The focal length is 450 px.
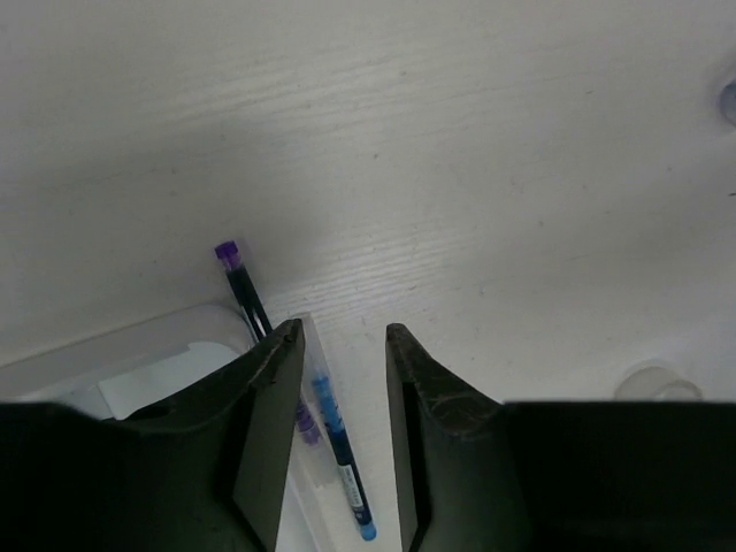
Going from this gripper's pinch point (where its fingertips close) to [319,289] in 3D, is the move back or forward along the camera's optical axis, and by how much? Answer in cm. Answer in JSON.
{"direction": "forward", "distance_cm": 7.1}

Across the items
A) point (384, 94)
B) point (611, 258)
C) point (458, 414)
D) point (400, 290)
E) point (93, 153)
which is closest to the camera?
point (458, 414)

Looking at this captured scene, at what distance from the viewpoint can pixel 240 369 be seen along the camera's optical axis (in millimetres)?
100

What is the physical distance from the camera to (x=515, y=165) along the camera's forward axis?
0.744 ft

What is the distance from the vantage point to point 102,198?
187mm

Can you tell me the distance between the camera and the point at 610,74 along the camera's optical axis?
225mm

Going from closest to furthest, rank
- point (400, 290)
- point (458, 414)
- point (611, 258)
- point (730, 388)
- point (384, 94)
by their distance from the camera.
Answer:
point (458, 414) → point (384, 94) → point (400, 290) → point (611, 258) → point (730, 388)

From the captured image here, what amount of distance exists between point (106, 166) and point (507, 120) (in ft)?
0.600

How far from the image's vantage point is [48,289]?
7.56 inches

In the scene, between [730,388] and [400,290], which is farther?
[730,388]

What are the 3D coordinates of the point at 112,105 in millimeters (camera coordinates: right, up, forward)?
(-99, 70, 179)

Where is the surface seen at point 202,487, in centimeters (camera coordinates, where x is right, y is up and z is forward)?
(-2.2, -2.9, 6.3)

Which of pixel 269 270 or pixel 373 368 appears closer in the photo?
pixel 269 270

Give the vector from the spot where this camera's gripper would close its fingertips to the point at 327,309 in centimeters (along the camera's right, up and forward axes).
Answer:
(-1.1, 0.2, 7.5)

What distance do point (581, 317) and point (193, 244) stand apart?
21.7 centimetres

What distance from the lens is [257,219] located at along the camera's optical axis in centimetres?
20.5

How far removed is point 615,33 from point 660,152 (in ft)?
0.226

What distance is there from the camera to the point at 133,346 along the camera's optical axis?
203 mm

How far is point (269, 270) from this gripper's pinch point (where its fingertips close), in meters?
0.076

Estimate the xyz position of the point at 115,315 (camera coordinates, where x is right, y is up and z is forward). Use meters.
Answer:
(-0.110, -0.016, 0.202)

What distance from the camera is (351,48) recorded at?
0.194m

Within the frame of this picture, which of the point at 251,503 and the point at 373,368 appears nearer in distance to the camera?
the point at 251,503

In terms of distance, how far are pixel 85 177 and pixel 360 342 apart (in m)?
0.144

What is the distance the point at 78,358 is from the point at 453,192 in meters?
0.189

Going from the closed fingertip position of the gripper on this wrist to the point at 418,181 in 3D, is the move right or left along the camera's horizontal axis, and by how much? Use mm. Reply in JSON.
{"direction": "right", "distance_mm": 34}

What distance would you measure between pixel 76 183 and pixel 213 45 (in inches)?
3.13

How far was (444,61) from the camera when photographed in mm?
205
